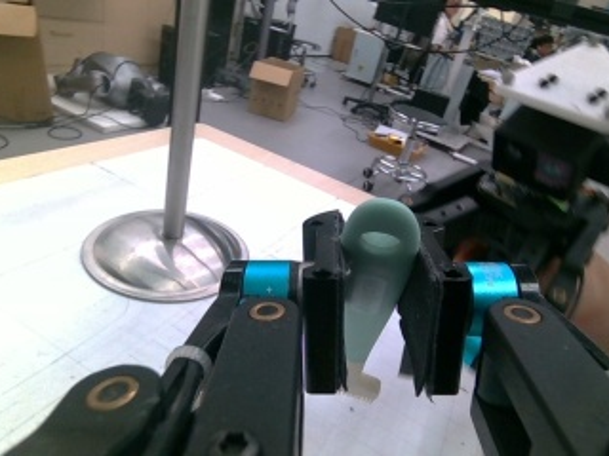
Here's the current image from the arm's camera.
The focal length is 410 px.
The point at column 267, row 23 sits 3.19 metres from the camera.
The distance from the camera to the point at column 503, row 413 is 0.07 metres.
A string stretched from the utensil seen at column 379, row 276 to the point at column 520, row 257 would measure 0.12 metres.
The camera is separated from the utensil seen at column 379, row 276 by 0.10 metres.
The point at column 118, row 107 is at a depth of 2.31 metres.
The camera is separated from the point at column 520, row 257 by 0.18 metres.
Between the point at column 214, row 88 and the point at column 385, row 168, the nearer to the camera turns out to be the point at column 385, row 168.
The point at column 52, row 78 is at a depth of 2.33 metres.
